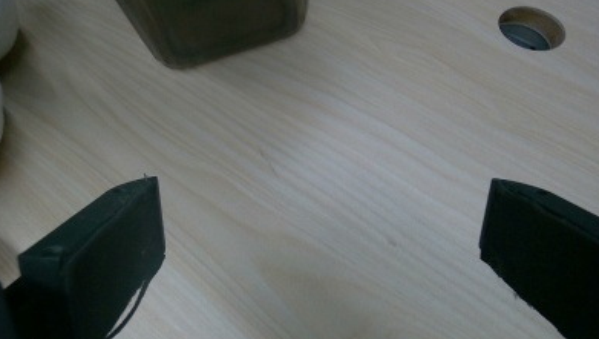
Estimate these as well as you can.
Looking at the spot at (178, 184) and the spot at (117, 66), what sits nearer the lens is the spot at (178, 184).
The estimated distance from the spot at (89, 80) to the spot at (224, 31) is 11.1 centimetres.
The spot at (20, 221) sits 19.9 centimetres from the camera.
The depth of the spot at (224, 31) is 23.2 centimetres.
Measured from the camera, the spot at (538, 75) is 24.9 centimetres away.
In this image, the depth of the spot at (89, 80) is roughly 24.6 centimetres.
The range from the camera to the spot at (299, 55) is 25.7 centimetres.
The actual distance between the spot at (178, 184) and the spot at (299, 55) is close to 13.3 centimetres.
